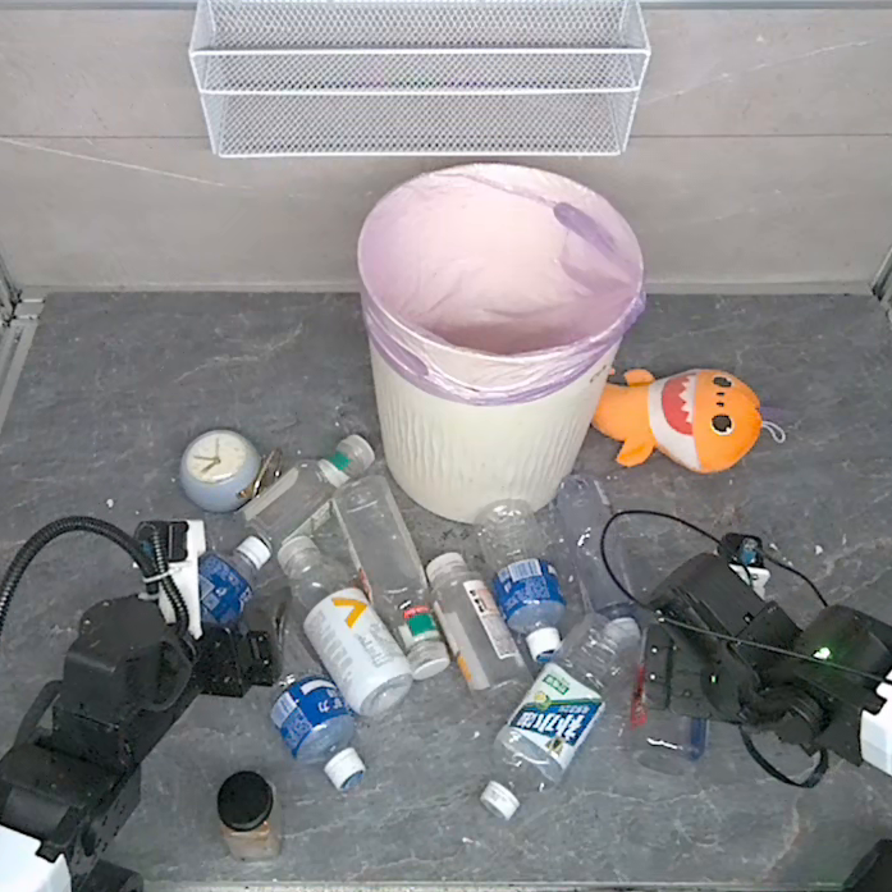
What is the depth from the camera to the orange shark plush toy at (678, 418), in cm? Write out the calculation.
Edges: (675, 466), (680, 369)
True size ≈ 10.6 cm
Size in pixels = √((680 - 675)² + (466 - 369)²) = 97 px
Focal length ≈ 930 px
Depth = focal length × true size / size in pixels = 930 × 10.6 / 97 = 101.6 cm
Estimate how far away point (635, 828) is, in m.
0.821
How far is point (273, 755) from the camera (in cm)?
86.0
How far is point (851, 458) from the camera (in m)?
1.068
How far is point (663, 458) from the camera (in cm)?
103.7
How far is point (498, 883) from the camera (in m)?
0.798
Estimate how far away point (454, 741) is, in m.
0.867
